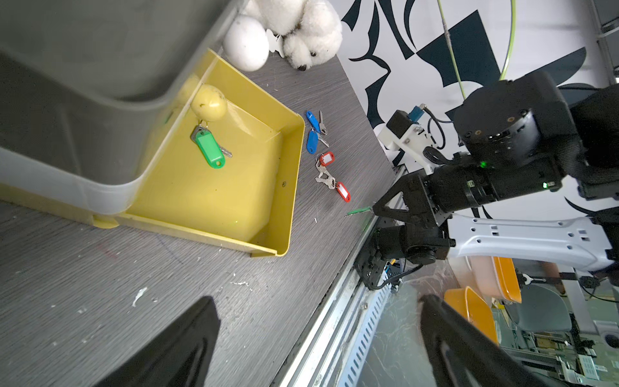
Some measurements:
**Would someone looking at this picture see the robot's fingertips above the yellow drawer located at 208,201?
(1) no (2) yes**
(1)

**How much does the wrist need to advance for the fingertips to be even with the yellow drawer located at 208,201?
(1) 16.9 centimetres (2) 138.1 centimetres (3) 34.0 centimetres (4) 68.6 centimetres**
(1)

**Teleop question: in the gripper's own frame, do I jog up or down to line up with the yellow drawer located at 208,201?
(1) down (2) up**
(1)

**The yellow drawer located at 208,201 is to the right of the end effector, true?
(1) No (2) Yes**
(1)

